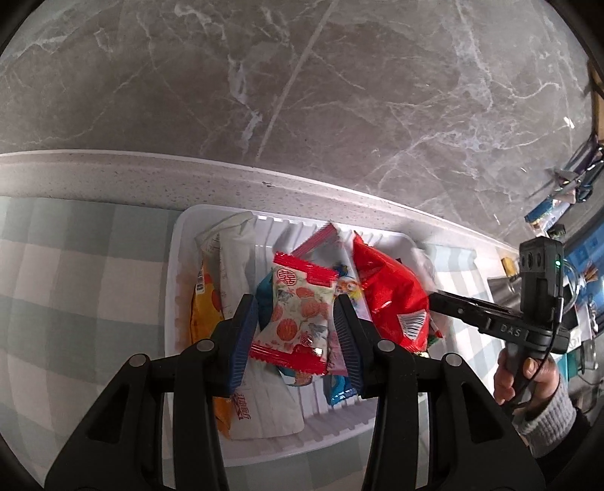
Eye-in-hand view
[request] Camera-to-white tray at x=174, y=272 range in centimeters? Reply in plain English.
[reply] About 14.9 cm.
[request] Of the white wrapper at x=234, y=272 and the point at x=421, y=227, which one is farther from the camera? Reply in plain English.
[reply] The point at x=421, y=227 is further.
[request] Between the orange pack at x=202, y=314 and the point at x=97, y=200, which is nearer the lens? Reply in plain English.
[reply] The orange pack at x=202, y=314 is nearer.
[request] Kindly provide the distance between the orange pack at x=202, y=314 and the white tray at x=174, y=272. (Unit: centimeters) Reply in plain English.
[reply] About 3.8 cm, straight-line.
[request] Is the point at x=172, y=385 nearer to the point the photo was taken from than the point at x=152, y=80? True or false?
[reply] True.
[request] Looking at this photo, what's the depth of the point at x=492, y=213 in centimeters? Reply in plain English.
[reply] I'd estimate 32.3 cm.
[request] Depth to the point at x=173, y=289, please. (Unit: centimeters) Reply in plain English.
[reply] Somewhere near 14.2 cm.
